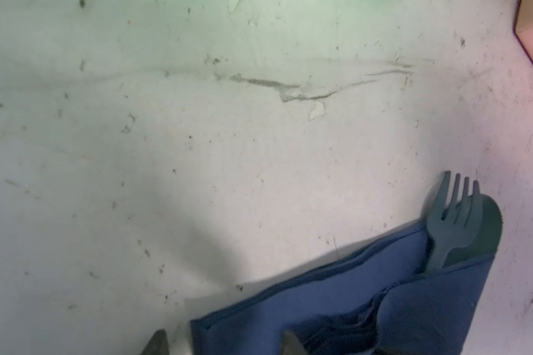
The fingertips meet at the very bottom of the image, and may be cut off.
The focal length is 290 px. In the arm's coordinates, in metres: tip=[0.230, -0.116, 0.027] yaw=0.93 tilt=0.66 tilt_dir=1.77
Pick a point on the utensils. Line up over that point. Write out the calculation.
Utensils: at (460, 239)
Going straight down, the gripper lands at: (209, 335)
Offset right in the image: about 0.155 m
Offset up in the image: about 0.022 m
Image right, in the arm's axes = (cos(yaw), sin(yaw)) = (cos(0.93), sin(0.93)) = (0.598, 0.802)
Image up, in the arm's axes = (-sin(yaw), cos(yaw)) = (-0.802, 0.598)
Move = offset right * image right + offset up * image up = 0.155 * (0.598, 0.802) + 0.022 * (-0.802, 0.598) = (0.075, 0.137) m
Goal = tip + move = (0.230, -0.116) + (0.075, 0.137) = (0.305, 0.021) m
Length of the move = sqrt(0.075^2 + 0.137^2) = 0.156 m
Lined up already (within 0.02 m)? 0.156 >= 0.02, so no
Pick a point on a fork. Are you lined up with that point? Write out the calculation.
Fork: at (453, 213)
Going straight down, the gripper lands at: (209, 335)
Offset right in the image: about 0.156 m
Offset up in the image: about 0.037 m
Image right, in the arm's axes = (cos(yaw), sin(yaw)) = (cos(0.93), sin(0.93)) = (0.598, 0.802)
Image up, in the arm's axes = (-sin(yaw), cos(yaw)) = (-0.802, 0.598)
Move = offset right * image right + offset up * image up = 0.156 * (0.598, 0.802) + 0.037 * (-0.802, 0.598) = (0.064, 0.147) m
Goal = tip + move = (0.230, -0.116) + (0.064, 0.147) = (0.294, 0.031) m
Length of the move = sqrt(0.064^2 + 0.147^2) = 0.160 m
Lined up (within 0.02 m)? 0.160 >= 0.02, so no
